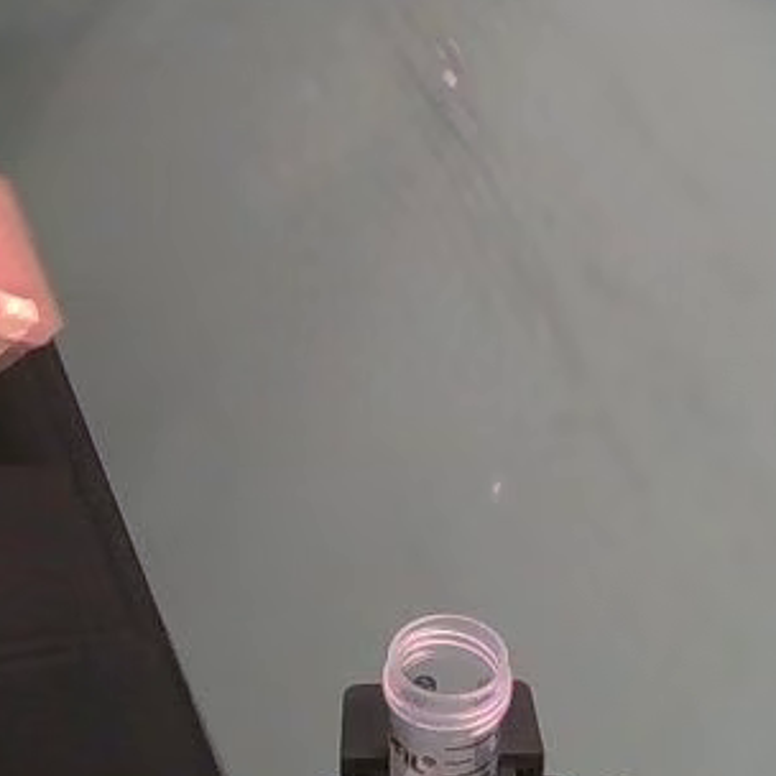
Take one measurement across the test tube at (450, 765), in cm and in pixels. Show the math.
Real size ≈ 1.5 cm
Opposite edges: (391, 765), (496, 765)
Size in the image = 496 - 391 = 105 px
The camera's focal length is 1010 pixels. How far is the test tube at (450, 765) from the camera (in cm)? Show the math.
Distance = focal length × real size / size in the image = 1010 × 1.5 / 105 = 14.4 cm
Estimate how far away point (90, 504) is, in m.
0.453
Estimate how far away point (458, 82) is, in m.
0.815
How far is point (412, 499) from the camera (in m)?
0.784
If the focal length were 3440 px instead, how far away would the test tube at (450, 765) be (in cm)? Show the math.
Distance = focal length × real size / size in the image = 3440 × 1.5 / 105 = 49.1 cm
